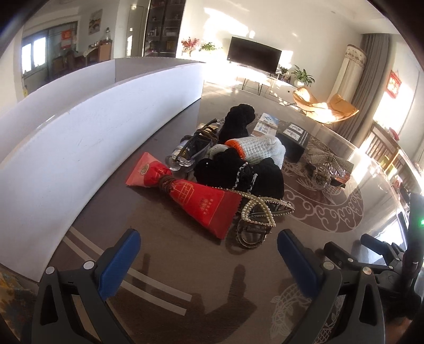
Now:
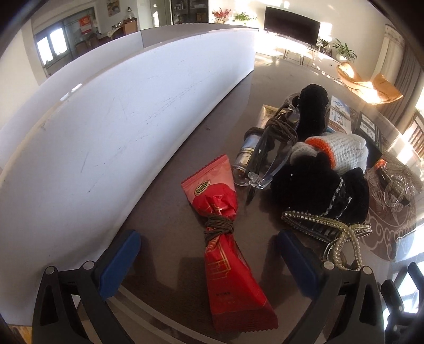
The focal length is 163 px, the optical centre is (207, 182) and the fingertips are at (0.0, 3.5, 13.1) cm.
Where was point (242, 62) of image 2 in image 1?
[189, 91]
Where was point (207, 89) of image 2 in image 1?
[157, 111]
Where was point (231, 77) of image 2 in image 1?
[179, 103]
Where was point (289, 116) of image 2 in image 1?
[216, 128]
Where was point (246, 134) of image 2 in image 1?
[181, 140]
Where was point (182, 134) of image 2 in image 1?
[137, 142]
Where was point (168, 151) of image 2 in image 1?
[123, 154]
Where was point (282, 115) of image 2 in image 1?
[214, 129]
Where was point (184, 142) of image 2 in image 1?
[136, 149]
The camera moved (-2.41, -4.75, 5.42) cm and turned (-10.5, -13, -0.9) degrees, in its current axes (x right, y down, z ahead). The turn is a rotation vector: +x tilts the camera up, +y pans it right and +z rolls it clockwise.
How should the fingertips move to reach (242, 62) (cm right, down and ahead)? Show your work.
In image 1: (189, 91)
Lens distortion: too large to triangulate
Depth ≈ 19.8 cm
Right of the camera ≈ 5.4 cm
Down from the camera ≈ -18.8 cm
From the fingertips = (right, down, depth) − fingertips = (5.4, -18.8, 19.8) − (0.0, 3.5, 13.1) = (5.4, -22.3, 6.7) cm
Would the fingertips close on that exact spot? no
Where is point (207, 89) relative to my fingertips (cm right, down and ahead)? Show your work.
In image 1: (157, 111)
Lens distortion: too large to triangulate
Depth ≈ 15.1 cm
Right of the camera ≈ 0.0 cm
Down from the camera ≈ -9.8 cm
From the fingertips = (right, down, depth) − fingertips = (0.0, -9.8, 15.1) − (0.0, 3.5, 13.1) = (0.0, -13.3, 2.0) cm
Would the fingertips close on that exact spot? no
